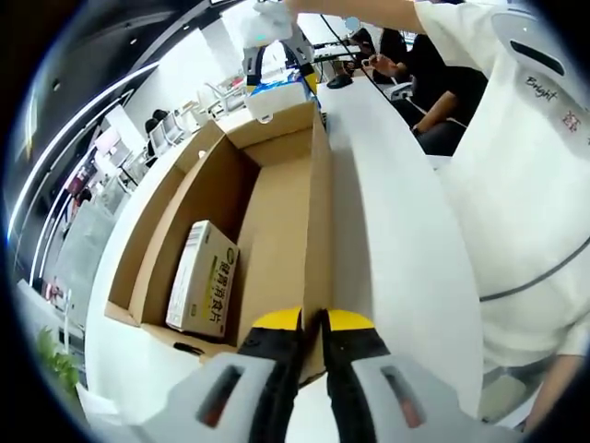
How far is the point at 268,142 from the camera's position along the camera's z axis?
0.28m

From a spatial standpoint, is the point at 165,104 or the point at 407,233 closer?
the point at 407,233

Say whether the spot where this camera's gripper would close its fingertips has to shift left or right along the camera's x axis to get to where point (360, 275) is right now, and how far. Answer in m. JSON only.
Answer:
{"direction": "right", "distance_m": 0.054}

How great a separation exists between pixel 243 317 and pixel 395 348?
6.15 inches

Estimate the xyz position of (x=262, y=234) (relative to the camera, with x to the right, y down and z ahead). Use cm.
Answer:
(-5.8, 1.4, 24.3)

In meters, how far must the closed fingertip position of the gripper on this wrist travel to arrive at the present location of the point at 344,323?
0.04

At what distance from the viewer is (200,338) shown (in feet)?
0.51

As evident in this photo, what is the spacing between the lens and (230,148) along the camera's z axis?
0.28m

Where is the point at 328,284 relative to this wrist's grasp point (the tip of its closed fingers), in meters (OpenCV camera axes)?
(0.020, 0.001, 0.034)

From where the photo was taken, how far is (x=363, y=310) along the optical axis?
0.522 ft

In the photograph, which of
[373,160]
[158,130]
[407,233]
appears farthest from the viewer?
[158,130]

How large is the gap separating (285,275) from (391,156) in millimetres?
223

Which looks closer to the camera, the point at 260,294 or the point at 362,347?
the point at 362,347

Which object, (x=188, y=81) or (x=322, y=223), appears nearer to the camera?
(x=322, y=223)

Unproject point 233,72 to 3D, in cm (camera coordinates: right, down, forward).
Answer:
(-157.2, -320.9, 295.7)

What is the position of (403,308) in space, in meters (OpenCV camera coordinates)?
(0.086, 0.076, 0.148)

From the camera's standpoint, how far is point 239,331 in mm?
179

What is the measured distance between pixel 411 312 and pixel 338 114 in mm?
401

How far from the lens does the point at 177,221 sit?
0.18 m

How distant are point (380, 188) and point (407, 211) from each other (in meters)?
0.05

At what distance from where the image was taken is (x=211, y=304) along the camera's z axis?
175 mm

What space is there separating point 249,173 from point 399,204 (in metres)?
0.24

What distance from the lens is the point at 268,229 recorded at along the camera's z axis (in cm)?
24.5

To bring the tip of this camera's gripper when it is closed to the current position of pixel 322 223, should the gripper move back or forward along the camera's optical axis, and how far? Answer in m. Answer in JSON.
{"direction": "forward", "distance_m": 0.034}

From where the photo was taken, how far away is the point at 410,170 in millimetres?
233

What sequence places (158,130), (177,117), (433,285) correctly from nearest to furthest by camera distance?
(433,285), (158,130), (177,117)

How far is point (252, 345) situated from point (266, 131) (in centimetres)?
27.6
